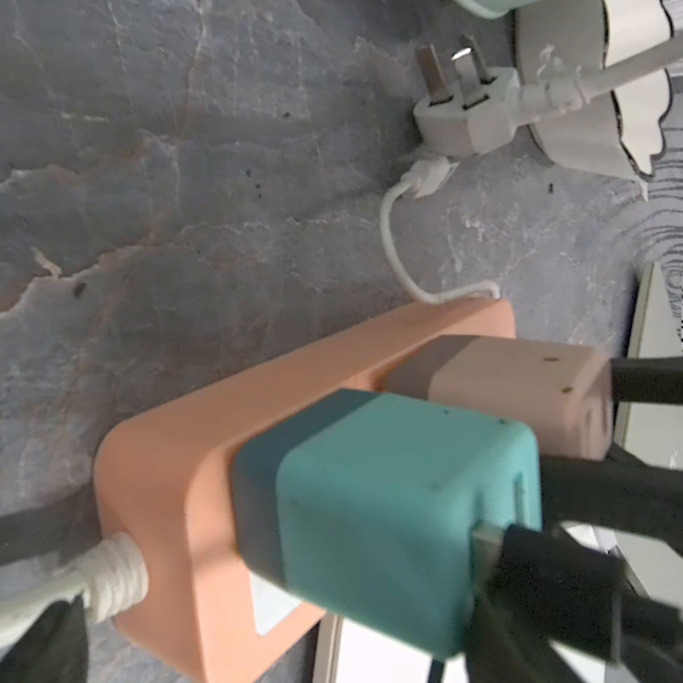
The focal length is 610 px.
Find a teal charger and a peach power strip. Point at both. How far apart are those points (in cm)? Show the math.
Teal charger: pixel (366, 486), depth ~ 9.9 cm
Peach power strip: pixel (214, 623), depth ~ 11.5 cm
Gap across the image ~ 3.9 cm
Depth gap = 11.5 - 9.9 = 1.6 cm
Distance = sqrt(gap across the image**2 + depth gap**2) = sqrt(3.9**2 + 1.6**2) = 4.2 cm
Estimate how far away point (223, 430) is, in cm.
12.3
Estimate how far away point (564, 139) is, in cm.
30.5
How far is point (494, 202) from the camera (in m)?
0.287
